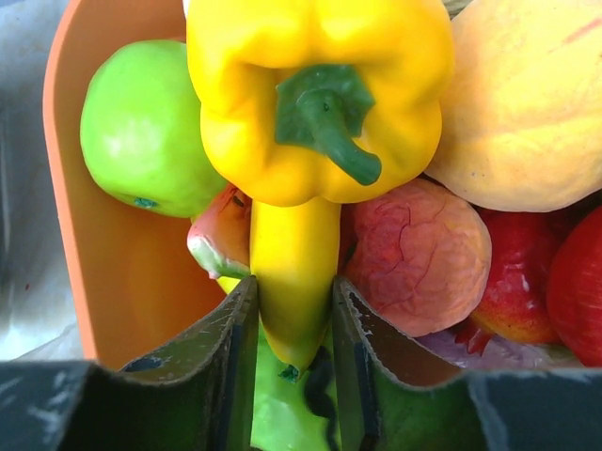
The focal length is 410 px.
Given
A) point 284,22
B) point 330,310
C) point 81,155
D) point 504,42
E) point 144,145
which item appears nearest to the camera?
point 284,22

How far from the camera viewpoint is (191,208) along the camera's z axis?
189 millimetres

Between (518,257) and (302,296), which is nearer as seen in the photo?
(302,296)

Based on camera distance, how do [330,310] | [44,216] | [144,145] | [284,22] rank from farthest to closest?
[44,216]
[144,145]
[330,310]
[284,22]

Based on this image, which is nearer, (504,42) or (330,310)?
(504,42)

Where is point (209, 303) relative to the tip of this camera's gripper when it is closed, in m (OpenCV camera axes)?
(-0.052, 0.024, 0.085)

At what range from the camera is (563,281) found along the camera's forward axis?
13.6 centimetres

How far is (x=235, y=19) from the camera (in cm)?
9.1

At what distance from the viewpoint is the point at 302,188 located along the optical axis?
0.121 meters

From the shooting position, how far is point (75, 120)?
195 millimetres

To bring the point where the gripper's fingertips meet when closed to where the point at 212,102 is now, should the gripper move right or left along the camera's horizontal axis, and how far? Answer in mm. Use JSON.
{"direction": "left", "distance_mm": 21}

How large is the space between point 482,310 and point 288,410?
10.4 cm

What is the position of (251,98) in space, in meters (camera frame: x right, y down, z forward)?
(-0.012, -0.032, 0.103)

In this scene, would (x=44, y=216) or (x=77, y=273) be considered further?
(x=44, y=216)

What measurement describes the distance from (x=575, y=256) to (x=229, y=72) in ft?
0.405

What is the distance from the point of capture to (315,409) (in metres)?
0.137

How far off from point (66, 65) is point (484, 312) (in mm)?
230

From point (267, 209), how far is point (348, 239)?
3.6 centimetres

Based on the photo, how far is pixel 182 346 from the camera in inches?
3.30

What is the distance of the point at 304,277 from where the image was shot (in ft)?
0.436

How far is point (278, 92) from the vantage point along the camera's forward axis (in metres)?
0.106

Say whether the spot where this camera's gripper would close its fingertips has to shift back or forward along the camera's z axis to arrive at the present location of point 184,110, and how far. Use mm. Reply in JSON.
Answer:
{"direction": "forward", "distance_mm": 19}

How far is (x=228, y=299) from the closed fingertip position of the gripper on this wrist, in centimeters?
3.8

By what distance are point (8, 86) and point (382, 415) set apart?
59.0cm

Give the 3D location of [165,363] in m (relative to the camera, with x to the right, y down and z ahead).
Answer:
(-0.024, 0.025, 0.073)

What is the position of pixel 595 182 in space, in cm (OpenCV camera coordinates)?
(9.2, -1.3, 12.4)

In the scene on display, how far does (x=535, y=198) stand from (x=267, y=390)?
11.0 centimetres
